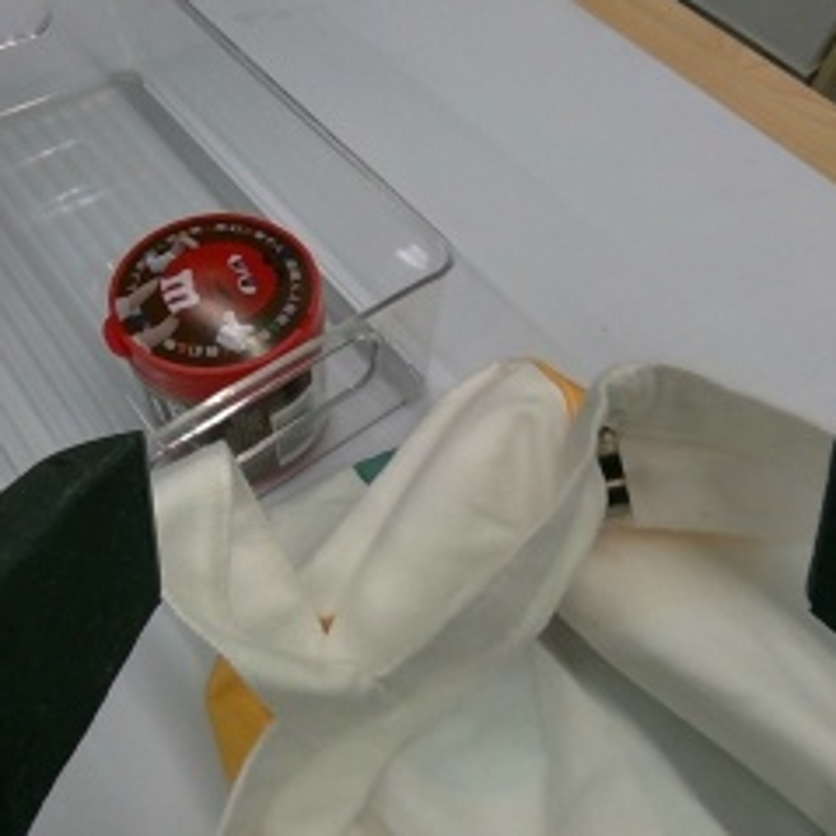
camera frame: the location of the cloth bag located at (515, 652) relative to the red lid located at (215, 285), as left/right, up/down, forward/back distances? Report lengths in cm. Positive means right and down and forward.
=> 8.9, 10.7, -1.4
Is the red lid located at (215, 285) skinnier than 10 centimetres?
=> Yes.
